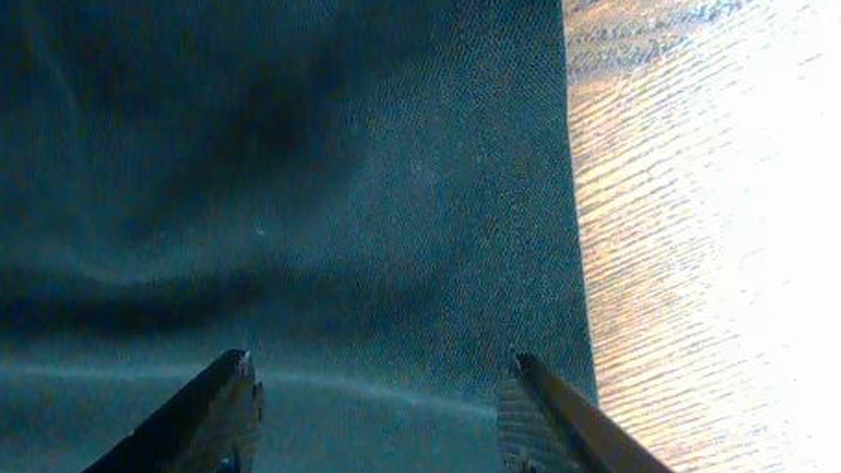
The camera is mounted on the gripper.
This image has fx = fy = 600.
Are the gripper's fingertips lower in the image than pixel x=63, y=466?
No
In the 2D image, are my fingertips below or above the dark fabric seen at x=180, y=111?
Below
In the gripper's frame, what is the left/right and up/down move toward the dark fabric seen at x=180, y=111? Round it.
5 centimeters left / 2 centimeters up
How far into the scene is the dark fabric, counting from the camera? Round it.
Roughly 17 centimeters
